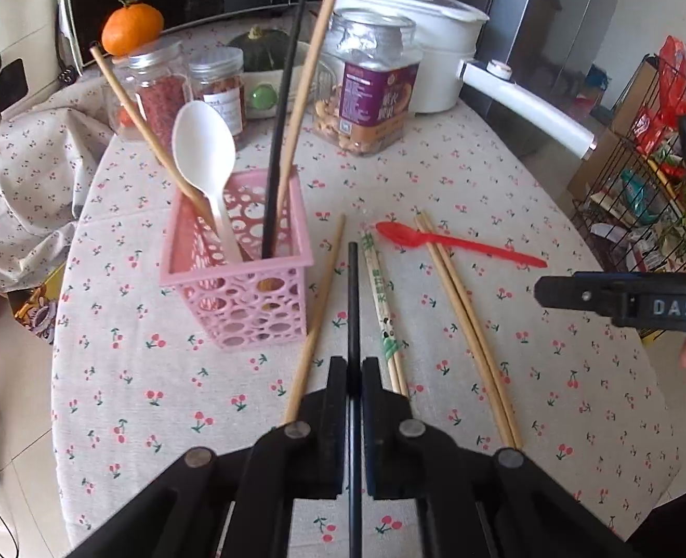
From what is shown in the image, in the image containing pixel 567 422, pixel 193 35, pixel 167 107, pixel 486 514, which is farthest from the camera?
pixel 193 35

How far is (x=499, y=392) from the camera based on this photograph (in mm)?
210

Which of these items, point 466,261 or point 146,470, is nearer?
point 146,470

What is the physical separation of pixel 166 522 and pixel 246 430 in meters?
0.160

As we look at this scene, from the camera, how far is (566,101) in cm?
81.3

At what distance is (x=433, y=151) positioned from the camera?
376mm

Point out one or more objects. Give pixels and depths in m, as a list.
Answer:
- pink basket [235, 294]: 0.163 m
- black chopstick [353, 294]: 0.141 m
- counter [549, 356]: 0.234 m

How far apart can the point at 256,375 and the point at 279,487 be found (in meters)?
0.165

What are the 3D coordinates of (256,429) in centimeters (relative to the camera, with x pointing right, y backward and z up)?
(-5.8, -19.1, -10.0)

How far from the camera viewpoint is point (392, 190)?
327 mm

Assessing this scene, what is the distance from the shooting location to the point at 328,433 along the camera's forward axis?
0.075m

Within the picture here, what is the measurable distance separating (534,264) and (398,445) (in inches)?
11.41

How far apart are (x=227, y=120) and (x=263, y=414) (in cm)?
29.0

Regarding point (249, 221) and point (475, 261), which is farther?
point (475, 261)

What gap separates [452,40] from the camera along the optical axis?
0.302m

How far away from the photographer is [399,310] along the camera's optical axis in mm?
250

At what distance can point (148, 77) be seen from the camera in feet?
0.733

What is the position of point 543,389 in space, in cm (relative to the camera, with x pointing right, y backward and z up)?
(16.6, -21.7, -9.2)
